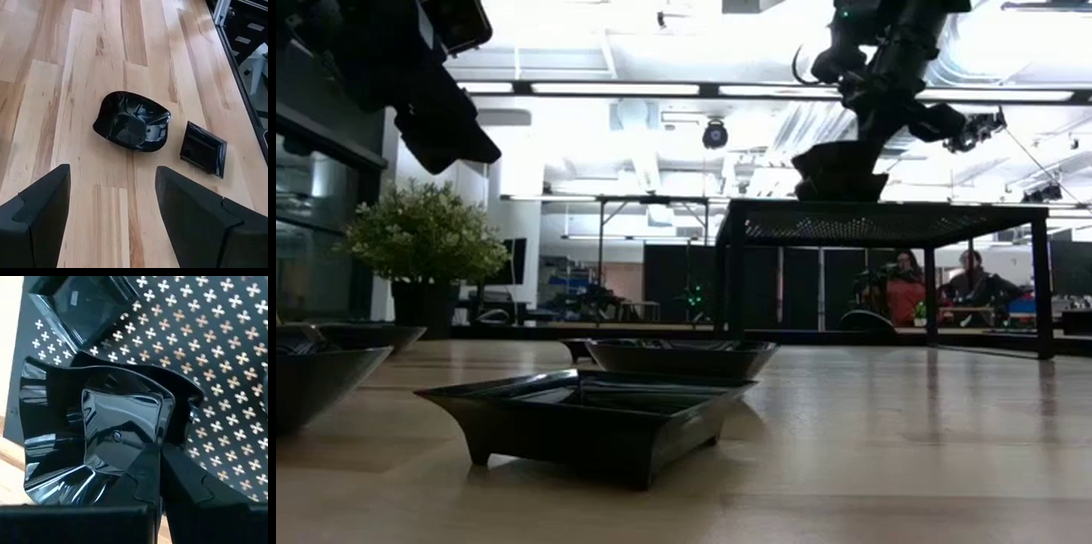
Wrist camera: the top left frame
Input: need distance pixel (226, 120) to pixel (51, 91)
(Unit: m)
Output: It comes to 0.27m.
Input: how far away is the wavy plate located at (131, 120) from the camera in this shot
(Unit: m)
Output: Its depth is about 0.29m.
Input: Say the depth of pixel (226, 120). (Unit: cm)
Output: Pixel (226, 120) sits about 41cm away.
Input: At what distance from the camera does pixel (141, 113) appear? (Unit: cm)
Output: Roughly 30cm.
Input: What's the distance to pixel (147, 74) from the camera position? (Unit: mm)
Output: It's roughly 389mm from the lens.
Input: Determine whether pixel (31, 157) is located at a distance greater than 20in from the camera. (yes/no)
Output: No
